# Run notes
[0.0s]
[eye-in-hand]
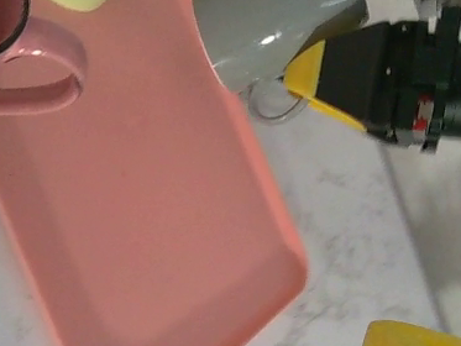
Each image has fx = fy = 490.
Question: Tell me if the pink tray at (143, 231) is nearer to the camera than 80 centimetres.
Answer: Yes

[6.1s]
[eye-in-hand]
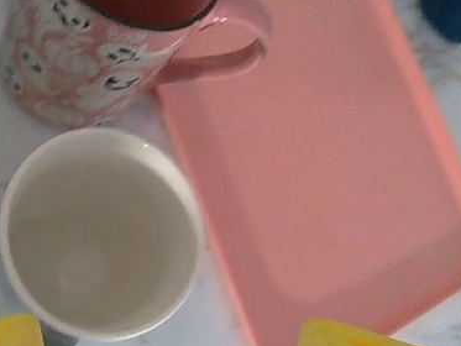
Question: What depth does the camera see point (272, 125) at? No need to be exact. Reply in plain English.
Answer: Depth: 37 centimetres.

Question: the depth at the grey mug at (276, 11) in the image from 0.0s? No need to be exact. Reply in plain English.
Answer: Roughly 31 centimetres.

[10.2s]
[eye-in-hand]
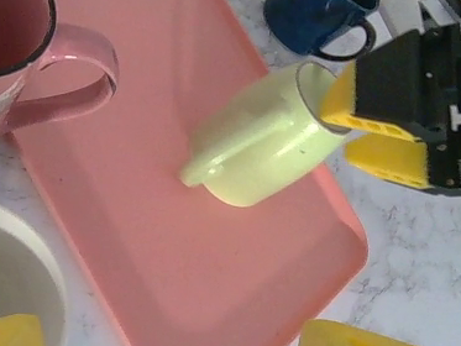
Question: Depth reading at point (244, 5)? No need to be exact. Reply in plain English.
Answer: The depth is 52 centimetres.

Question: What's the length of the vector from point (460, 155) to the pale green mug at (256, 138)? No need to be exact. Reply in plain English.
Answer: Looks like 12 centimetres.

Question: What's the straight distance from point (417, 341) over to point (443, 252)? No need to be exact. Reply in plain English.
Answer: About 14 centimetres, straight-line.

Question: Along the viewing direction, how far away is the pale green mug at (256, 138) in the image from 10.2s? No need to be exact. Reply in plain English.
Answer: The depth is 33 centimetres.

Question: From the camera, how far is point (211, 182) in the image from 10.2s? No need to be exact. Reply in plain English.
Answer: Estimated at 37 centimetres.

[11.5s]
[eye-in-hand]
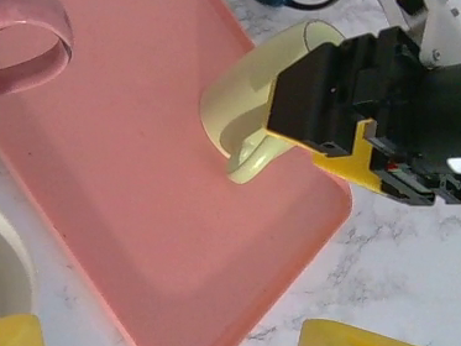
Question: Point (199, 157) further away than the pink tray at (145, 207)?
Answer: Yes

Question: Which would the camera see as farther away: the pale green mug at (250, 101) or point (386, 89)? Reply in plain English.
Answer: The pale green mug at (250, 101) sits farther back.

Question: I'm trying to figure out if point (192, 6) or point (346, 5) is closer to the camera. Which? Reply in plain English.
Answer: Point (192, 6) is the nearer one.

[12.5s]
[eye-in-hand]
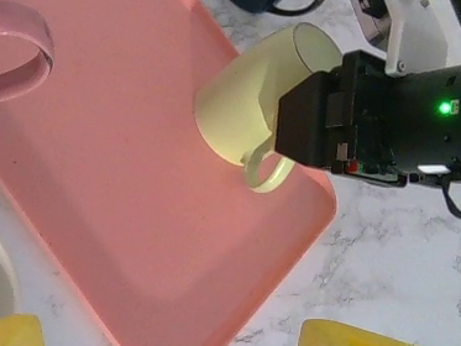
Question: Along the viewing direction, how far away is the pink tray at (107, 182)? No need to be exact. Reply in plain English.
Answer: Depth: 33 centimetres.

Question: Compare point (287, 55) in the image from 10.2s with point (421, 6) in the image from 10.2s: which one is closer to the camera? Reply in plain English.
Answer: It's point (421, 6) in the image from 10.2s.

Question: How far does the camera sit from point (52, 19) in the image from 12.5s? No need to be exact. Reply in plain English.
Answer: 36 centimetres from the camera.

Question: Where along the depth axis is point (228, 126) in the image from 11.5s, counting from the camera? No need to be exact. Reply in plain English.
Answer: Its depth is about 37 centimetres.

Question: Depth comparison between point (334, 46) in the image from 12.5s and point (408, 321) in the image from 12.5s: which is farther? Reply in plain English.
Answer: Point (408, 321) in the image from 12.5s sits farther back.

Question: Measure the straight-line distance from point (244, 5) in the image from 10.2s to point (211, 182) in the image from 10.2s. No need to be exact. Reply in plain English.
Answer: Around 24 centimetres.

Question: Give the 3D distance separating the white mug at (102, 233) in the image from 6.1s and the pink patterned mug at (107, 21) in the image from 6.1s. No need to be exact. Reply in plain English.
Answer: Around 12 centimetres, point to point.

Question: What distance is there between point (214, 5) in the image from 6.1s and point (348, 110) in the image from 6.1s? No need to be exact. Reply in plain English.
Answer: roughly 23 centimetres

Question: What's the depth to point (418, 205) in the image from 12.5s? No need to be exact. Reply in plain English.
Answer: Its depth is about 58 centimetres.

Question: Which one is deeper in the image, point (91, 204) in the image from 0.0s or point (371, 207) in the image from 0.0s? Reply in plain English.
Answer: Farther: point (371, 207) in the image from 0.0s

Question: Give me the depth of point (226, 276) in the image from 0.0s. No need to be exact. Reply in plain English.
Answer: About 39 centimetres from the camera.

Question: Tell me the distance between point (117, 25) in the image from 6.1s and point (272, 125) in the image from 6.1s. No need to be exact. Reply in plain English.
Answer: approx 20 centimetres

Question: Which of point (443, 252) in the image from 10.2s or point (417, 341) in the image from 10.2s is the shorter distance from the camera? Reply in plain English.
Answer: That's point (417, 341) in the image from 10.2s.

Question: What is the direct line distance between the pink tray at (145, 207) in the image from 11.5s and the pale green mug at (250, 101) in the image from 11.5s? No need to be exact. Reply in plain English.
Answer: About 11 centimetres.

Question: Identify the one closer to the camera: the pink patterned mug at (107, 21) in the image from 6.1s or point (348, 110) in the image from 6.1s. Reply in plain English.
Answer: Looks like the pink patterned mug at (107, 21) in the image from 6.1s.

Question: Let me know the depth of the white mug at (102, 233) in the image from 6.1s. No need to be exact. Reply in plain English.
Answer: Somewhere near 26 centimetres.

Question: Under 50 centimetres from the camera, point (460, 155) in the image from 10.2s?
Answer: Yes

